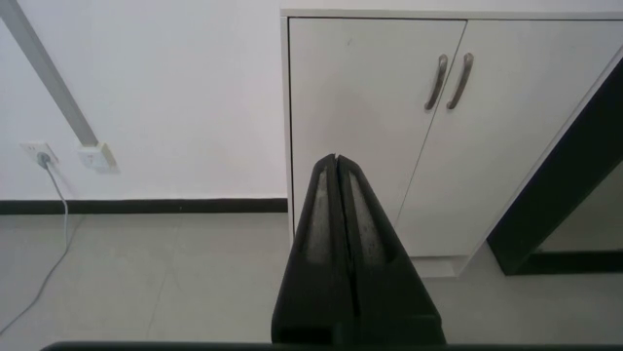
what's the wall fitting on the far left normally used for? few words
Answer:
supplying electrical power
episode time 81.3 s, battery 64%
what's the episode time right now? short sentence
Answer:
The episode time is 81.3 s.
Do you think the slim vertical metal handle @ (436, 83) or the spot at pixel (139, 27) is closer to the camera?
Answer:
The slim vertical metal handle @ (436, 83).
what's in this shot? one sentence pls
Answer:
A dark gripper points toward a white two-door cabinet with metal handles, next to a white wall with outlets and a pale tiled floor.
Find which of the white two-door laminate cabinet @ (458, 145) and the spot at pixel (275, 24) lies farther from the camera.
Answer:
The spot at pixel (275, 24).
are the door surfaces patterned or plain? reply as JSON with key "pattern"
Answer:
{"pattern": "plain"}
